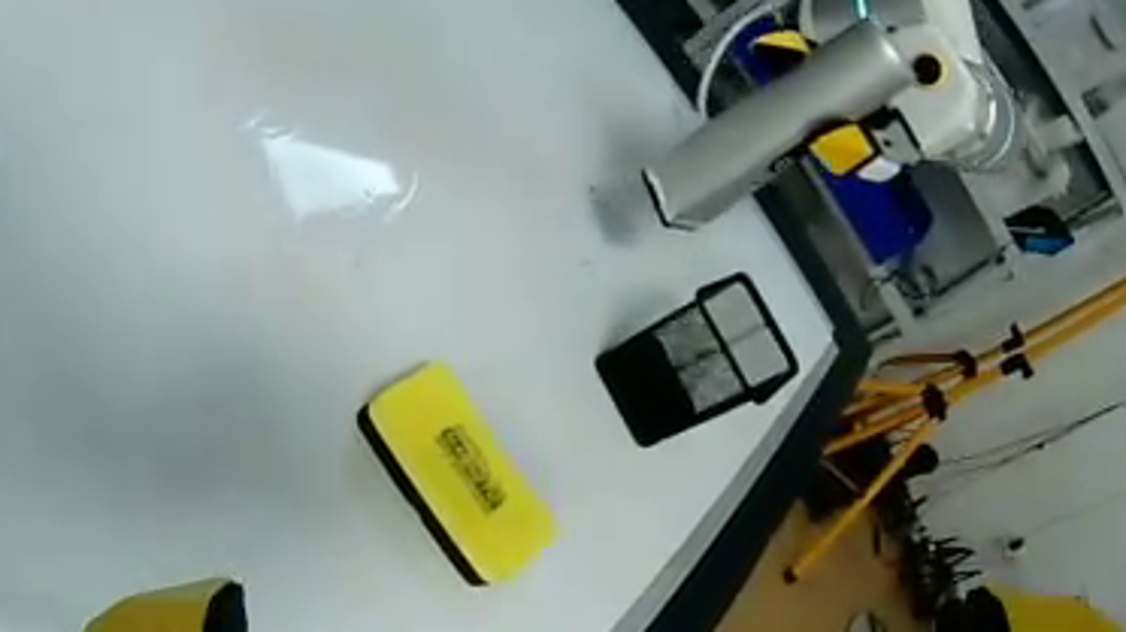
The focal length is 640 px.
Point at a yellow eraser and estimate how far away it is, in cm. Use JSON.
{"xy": [425, 427], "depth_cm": 29.5}
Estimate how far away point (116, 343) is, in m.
0.22
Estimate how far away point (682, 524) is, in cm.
42.3
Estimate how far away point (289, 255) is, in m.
0.31
